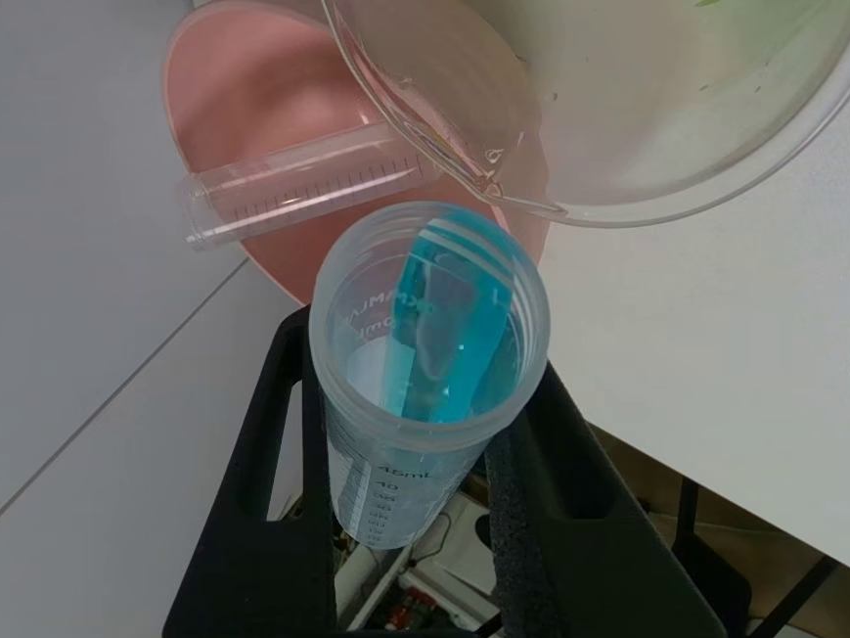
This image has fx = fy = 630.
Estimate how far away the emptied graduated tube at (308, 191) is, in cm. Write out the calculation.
Physical size ≈ 2.9 cm
Endpoints: (296, 145), (316, 218)
Apparent size = √((316 - 296)² + (218 - 145)²) = 76 px
Depth = focal length × physical size / apparent size = 630 × 2.9 / 76 = 24.0 cm
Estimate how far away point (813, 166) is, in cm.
18.7
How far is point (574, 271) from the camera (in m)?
0.28
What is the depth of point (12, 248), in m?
0.29
